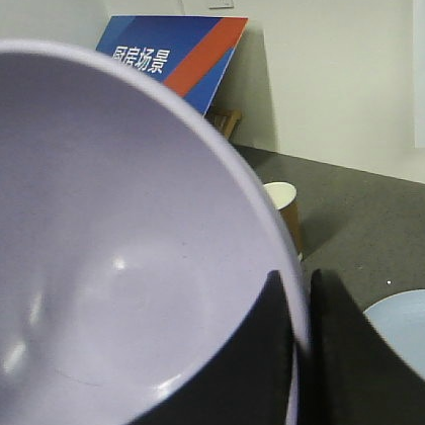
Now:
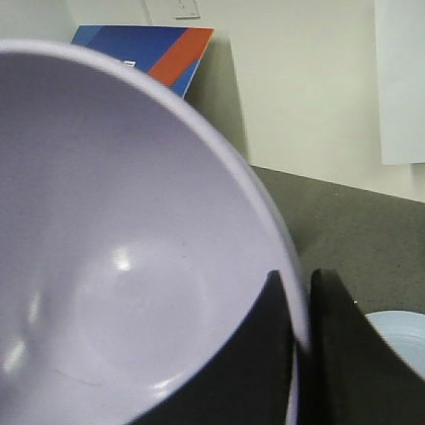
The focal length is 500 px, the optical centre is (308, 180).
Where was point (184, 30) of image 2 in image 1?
[218, 20]
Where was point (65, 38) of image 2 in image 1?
[95, 30]
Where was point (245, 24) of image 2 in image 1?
[278, 13]
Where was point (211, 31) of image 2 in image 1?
[246, 21]
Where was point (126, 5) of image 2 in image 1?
out of view
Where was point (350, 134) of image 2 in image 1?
[381, 121]
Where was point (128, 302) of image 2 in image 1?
moved
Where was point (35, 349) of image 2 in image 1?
moved
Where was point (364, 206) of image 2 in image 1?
[394, 193]
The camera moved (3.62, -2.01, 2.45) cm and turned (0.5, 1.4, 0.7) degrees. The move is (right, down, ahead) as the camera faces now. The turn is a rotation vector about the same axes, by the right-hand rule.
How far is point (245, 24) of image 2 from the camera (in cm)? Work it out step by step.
Same point in image 1: (278, 13)
Lens distortion: small
Without the rotation = (278, 13) rotated by (-0.5, -1.4, -0.7) degrees = (264, 18)
Disparity in x = 264 − 245 = 19 px
Pixels from centre = 264 − 308 = -44 px
Depth = (focal length × move right − pixels from centre × move ahead) ÷ disparity = (500 × 3.62 − (-44) × 2.45) ÷ 19 = (1810 − (-107.8)) ÷ 19 = 1917.8 ÷ 19 = 100.9 cm
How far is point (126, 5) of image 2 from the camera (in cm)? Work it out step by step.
Same point in image 1: out of view, so can't triangulate
Depth by eye ≈ 121.8 cm
